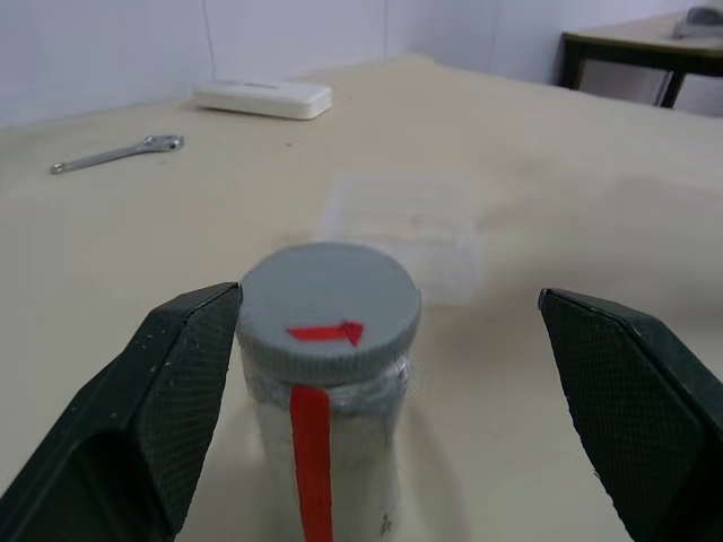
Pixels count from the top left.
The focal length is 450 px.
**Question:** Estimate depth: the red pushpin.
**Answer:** This photo doesn't show any red pushpin.

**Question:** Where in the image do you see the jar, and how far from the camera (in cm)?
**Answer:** x=325, y=385, 9.3 centimetres

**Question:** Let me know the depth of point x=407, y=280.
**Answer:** Approx. 11.2 centimetres

